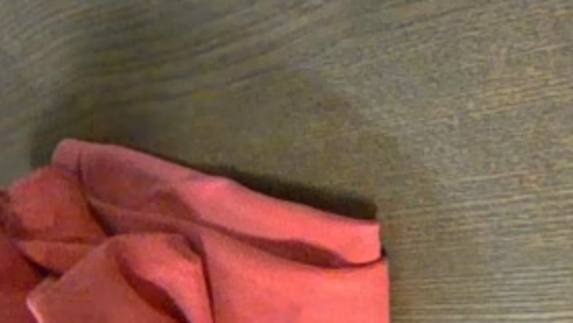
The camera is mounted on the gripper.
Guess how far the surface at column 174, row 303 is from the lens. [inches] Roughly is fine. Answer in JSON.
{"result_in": 10}

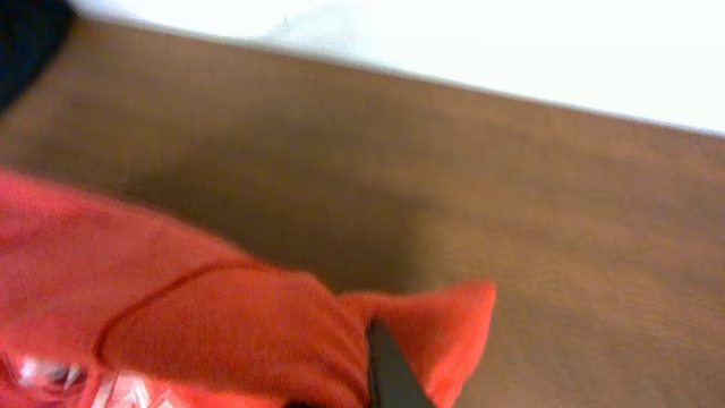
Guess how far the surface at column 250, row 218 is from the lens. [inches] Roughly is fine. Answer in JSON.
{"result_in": 11}

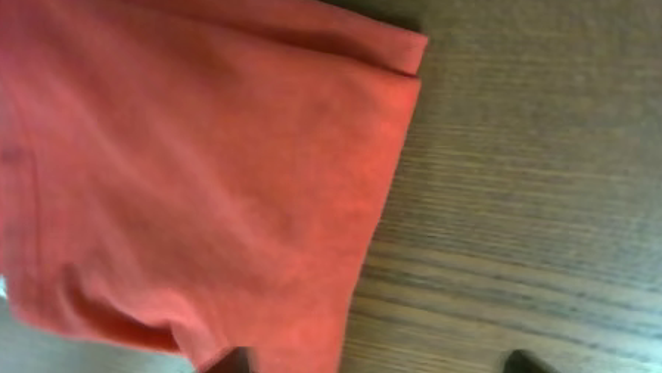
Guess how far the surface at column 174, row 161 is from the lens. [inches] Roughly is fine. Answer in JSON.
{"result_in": 8}

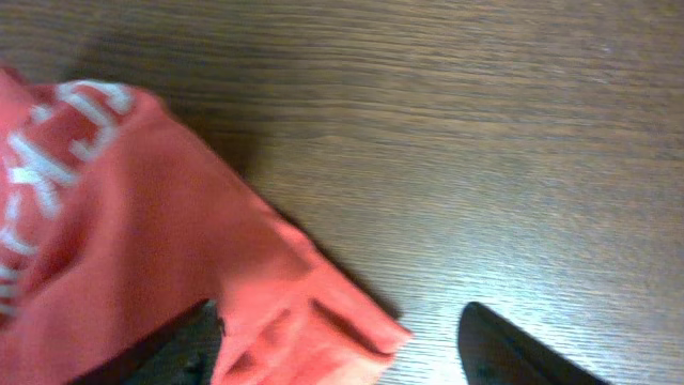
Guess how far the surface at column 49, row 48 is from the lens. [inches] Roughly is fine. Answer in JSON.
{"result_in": 7}

